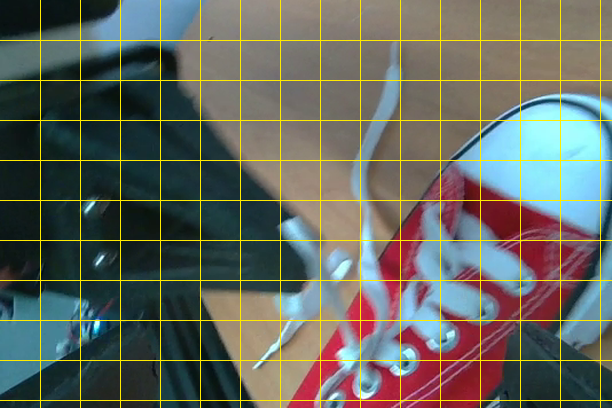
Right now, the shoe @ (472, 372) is 7.9 centimeters from the gripper tips.
